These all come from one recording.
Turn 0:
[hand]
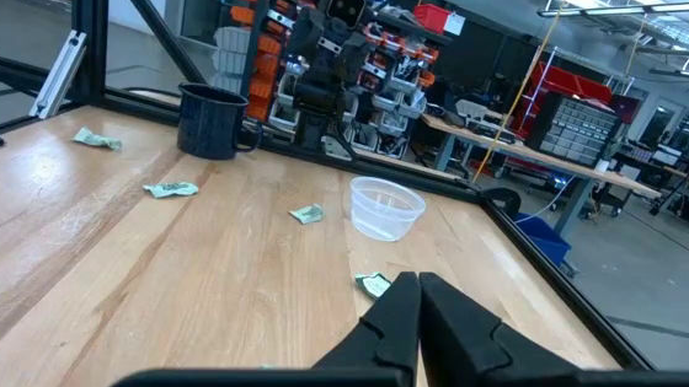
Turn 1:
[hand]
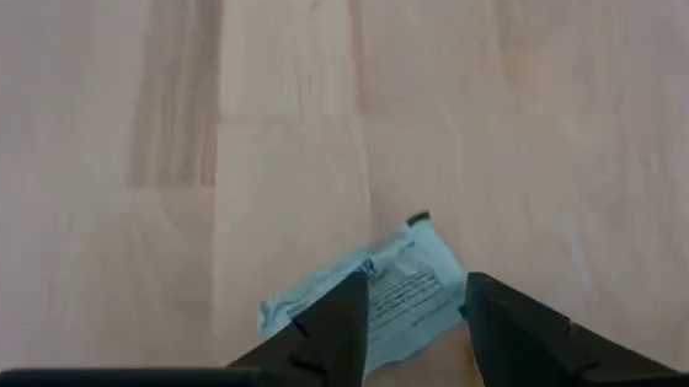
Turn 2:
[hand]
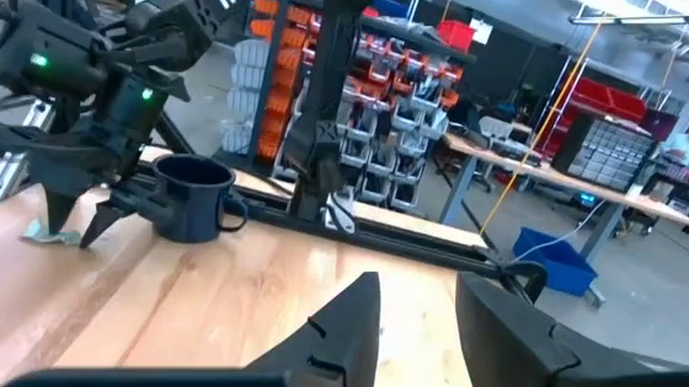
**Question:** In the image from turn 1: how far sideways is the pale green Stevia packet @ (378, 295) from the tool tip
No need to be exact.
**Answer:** left 0.01 m

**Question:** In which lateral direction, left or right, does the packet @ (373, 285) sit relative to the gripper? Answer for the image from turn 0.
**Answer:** left

